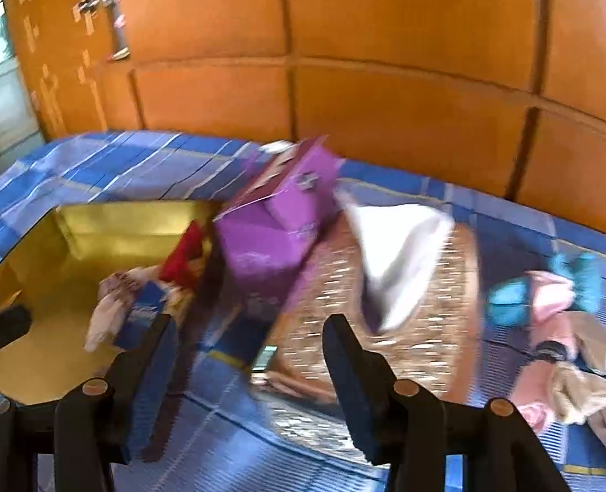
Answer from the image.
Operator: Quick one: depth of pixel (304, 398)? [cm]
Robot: Around 16.2 cm
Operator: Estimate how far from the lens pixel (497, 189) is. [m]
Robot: Around 0.485 m
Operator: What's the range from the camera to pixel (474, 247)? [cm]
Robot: Around 23.6 cm
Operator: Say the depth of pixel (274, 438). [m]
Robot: Around 0.225 m
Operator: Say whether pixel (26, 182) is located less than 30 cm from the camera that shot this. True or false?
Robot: False
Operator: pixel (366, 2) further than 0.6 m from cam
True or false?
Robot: False
